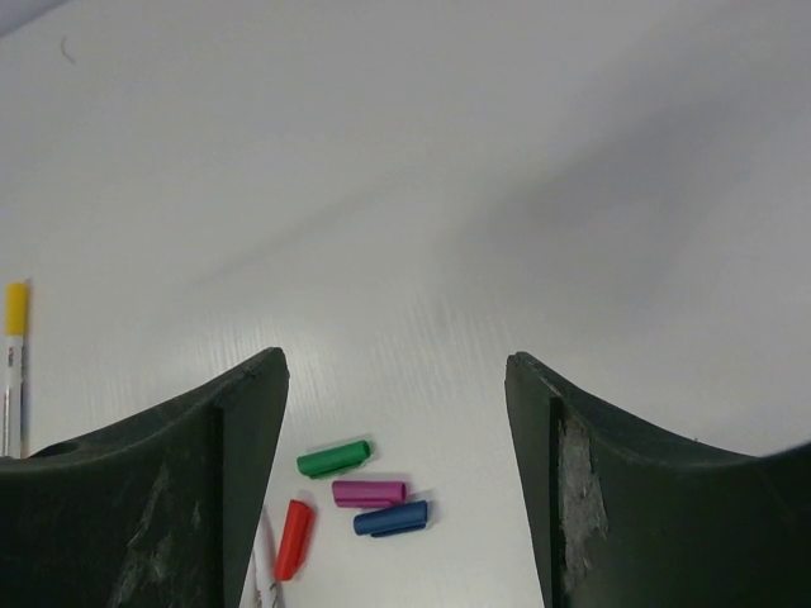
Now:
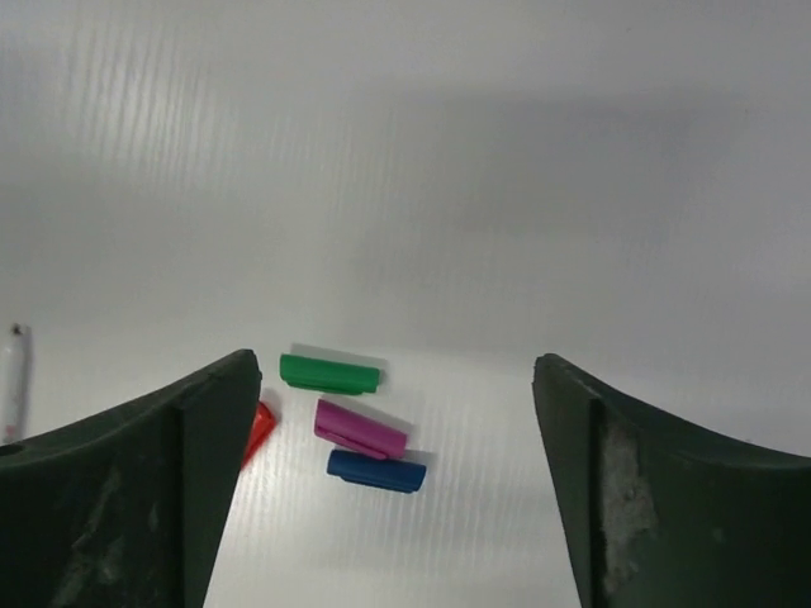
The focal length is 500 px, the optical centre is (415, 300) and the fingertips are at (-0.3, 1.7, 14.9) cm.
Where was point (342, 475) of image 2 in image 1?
[366, 531]
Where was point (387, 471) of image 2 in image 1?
[396, 515]
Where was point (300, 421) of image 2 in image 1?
[330, 504]
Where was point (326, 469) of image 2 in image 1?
[353, 532]
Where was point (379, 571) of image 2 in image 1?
out of view
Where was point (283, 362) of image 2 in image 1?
[300, 461]
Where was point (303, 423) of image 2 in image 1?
[332, 505]
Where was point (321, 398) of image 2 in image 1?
[337, 479]
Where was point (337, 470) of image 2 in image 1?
[361, 528]
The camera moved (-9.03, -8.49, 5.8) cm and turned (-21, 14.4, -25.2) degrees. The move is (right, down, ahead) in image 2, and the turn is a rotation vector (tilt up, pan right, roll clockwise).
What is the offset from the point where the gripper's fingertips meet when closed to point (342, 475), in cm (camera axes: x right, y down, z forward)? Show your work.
Match in image 1: (366, 531)
Lens distortion: small
Corrected for the turn = (366, 531) rotated by (21, -14.4, 25.2) degrees = (190, 278)
Shift in y = 278 − 475 = -197 px
Pixels from centre = 278 − 300 = -22 px
Depth = (focal length × move down − pixels from centre × move ahead) ÷ shift = (500 × (-8.49) − (-22) × 5.8) ÷ (-197) = (-4245 − (-127.6)) ÷ (-197) = -4117.4 ÷ (-197) = 20.9 cm
Right of the camera = (x − centre x) × depth ÷ focal length = (342 − 415) × 20.9 ÷ 500 = -3.1 cm
Down from the camera = (y − centre y) × depth ÷ focal length = (475 − 300) × 20.9 ÷ 500 = 7.3 cm
From the fingertips = (right, down, depth) − fingertips = (-3.1, 7.3, 20.9) − (-0.3, 1.7, 14.9) = (-2.8, 5.6, 6.0) cm
Is that point where the fingertips would close? no
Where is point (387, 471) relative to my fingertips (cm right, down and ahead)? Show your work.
Match in image 1: (396, 515)
Lens distortion: small
Corrected for the turn = (396, 515) rotated by (21, -14.4, 25.2) degrees = (225, 276)
Shift in y = 276 − 471 = -195 px
Pixels from centre = 276 − 300 = -24 px
Depth = (focal length × move down − pixels from centre × move ahead) ÷ shift = (500 × (-8.49) − (-24) × 5.8) ÷ (-195) = (-4245 − (-139.2)) ÷ (-195) = -4105.8 ÷ (-195) = 21.1 cm
Right of the camera = (x − centre x) × depth ÷ focal length = (387 − 415) × 21.1 ÷ 500 = -1.2 cm
Down from the camera = (y − centre y) × depth ÷ focal length = (471 − 300) × 21.1 ÷ 500 = 7.2 cm
From the fingertips = (right, down, depth) − fingertips = (-1.2, 7.2, 21.1) − (-0.3, 1.7, 14.9) = (-0.9, 5.5, 6.2) cm
Is that point where the fingertips would close? no
